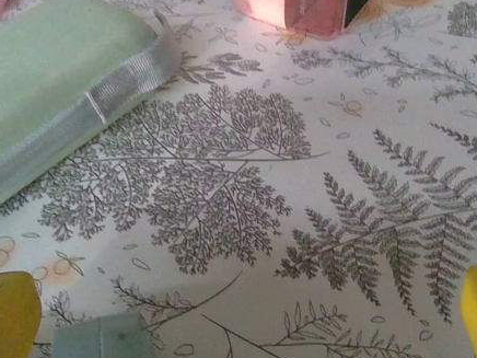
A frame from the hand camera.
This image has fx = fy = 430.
Prompt: To keep a napkin apart from the small grey-green block seen at (105, 351), which side of the photo, left or right, should it be placed on?
Response: right

Prompt: If only the gripper can be moved, which way, left or right, should it go in the camera image to line up with the small grey-green block seen at (105, 351)?
Response: left

